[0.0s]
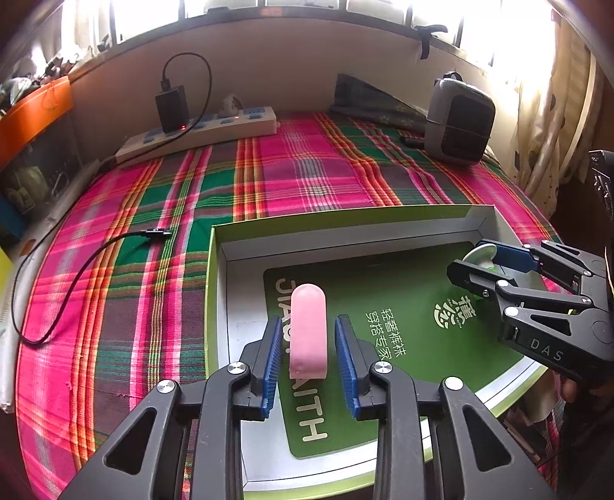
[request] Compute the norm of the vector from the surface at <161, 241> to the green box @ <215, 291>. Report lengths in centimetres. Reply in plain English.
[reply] About 9.6cm, straight-line.
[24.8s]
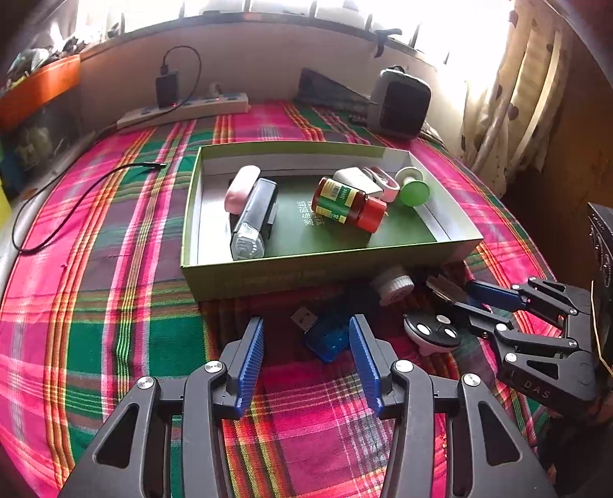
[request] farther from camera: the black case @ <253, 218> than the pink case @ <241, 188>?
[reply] no
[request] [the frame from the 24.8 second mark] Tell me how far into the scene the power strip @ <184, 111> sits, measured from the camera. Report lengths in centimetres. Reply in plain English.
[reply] That's 31.5cm.
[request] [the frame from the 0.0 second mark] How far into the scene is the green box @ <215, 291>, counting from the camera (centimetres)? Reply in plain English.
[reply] It's about 12.2cm away.
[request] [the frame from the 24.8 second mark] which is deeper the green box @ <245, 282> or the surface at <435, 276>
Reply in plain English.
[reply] Probably the surface at <435, 276>.
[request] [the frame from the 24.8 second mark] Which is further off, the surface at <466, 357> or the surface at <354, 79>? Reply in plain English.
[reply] The surface at <354, 79> is the farther one.
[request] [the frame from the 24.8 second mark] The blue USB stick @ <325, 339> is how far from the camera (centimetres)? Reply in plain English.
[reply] About 12.3cm.
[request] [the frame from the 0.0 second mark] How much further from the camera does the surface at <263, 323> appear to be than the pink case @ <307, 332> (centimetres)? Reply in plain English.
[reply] by 2.7cm
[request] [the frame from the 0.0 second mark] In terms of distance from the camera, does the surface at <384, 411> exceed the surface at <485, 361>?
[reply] no
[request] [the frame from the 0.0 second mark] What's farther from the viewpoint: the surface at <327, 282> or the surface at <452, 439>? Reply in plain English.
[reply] The surface at <327, 282>, I'd say.
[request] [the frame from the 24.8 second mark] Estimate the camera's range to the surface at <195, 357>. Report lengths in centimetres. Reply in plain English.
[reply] Estimated at 11.6cm.
